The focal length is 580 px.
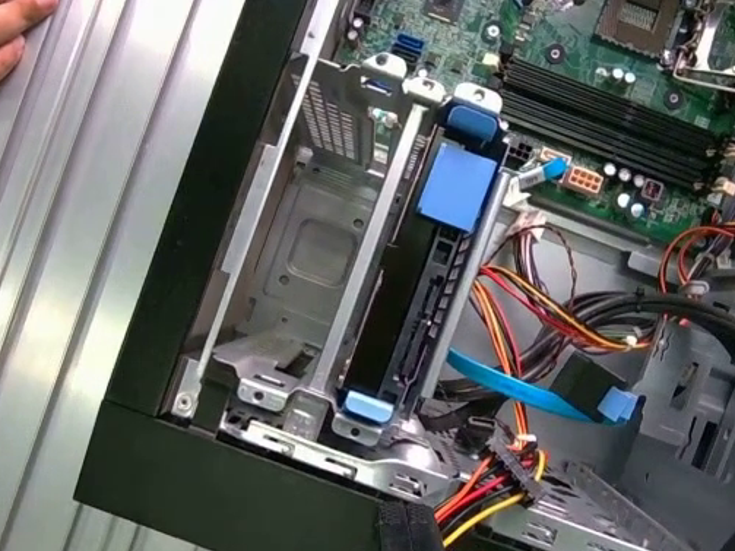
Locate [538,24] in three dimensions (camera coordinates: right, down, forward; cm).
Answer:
(10.0, -14.8, 34.6)

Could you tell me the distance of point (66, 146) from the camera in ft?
1.186

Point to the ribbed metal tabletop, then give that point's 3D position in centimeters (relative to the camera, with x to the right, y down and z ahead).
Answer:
(27, 313), at (-21.4, 2.4, 35.8)

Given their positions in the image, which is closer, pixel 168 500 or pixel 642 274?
pixel 168 500

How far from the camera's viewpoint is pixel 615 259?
1.160 ft

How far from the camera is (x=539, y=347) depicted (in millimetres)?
290

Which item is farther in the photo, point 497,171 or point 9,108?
point 9,108

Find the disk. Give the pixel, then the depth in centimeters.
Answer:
[406, 307], 20.6 centimeters

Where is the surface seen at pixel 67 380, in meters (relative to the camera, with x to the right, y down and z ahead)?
(-0.188, 0.066, 0.357)

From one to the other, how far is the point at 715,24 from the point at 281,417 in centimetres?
33.4

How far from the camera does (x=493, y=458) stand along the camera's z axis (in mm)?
189

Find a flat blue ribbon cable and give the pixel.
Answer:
(493, 377)

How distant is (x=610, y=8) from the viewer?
0.345 m

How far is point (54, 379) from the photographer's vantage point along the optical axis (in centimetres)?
35.7

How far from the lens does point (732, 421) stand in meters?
0.332

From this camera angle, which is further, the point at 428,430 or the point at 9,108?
the point at 9,108

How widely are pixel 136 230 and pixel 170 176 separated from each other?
0.040 metres

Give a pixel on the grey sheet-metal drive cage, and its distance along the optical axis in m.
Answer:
(291, 271), 0.355 m

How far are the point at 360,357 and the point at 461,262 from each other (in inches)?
2.00

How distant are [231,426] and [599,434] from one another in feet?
0.837

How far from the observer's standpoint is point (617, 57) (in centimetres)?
34.6
